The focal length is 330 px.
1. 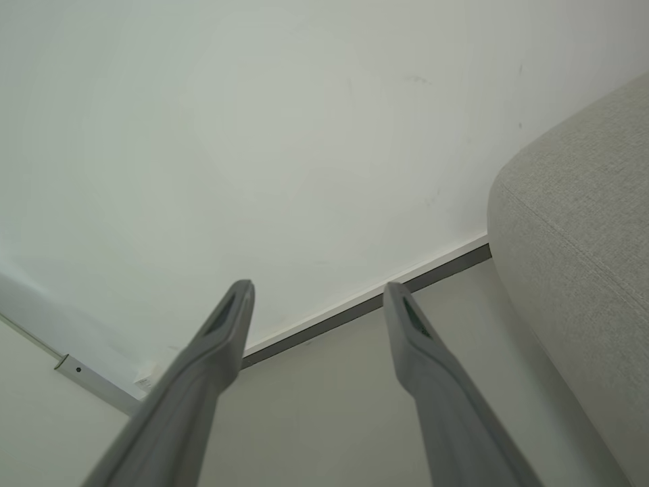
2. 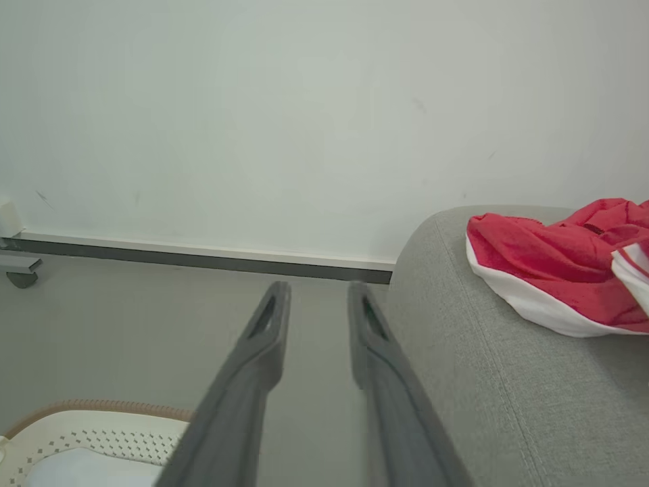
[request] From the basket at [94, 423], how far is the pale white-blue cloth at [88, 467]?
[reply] approx. 6.2 centimetres
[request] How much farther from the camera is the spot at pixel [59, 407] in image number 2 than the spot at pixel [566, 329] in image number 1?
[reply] 9.2 centimetres
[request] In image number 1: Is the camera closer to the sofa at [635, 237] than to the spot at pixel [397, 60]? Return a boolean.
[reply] true
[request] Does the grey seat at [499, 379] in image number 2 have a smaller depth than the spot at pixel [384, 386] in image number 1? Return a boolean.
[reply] true
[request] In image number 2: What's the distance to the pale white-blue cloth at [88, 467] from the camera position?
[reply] approx. 39.1 centimetres
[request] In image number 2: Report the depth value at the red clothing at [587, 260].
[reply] approx. 25.4 centimetres
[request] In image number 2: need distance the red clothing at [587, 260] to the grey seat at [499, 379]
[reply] approx. 11.6 centimetres
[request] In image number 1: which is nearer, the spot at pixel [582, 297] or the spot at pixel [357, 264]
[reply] the spot at pixel [582, 297]
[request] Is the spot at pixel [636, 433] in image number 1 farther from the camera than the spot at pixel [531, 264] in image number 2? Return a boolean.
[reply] false
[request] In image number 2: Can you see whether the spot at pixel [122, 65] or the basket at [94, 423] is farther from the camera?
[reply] the spot at pixel [122, 65]
